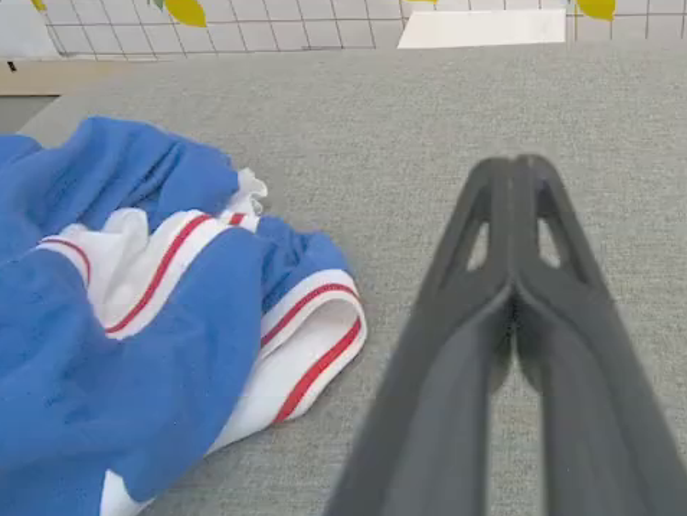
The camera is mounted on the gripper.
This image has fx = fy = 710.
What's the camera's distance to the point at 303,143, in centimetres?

38.4 centimetres

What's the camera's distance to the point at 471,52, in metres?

0.429 metres

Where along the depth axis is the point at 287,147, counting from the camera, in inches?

15.2 inches

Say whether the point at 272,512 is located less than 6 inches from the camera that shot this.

No

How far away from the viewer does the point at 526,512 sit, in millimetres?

224 millimetres

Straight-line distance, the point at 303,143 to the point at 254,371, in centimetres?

15.7 centimetres

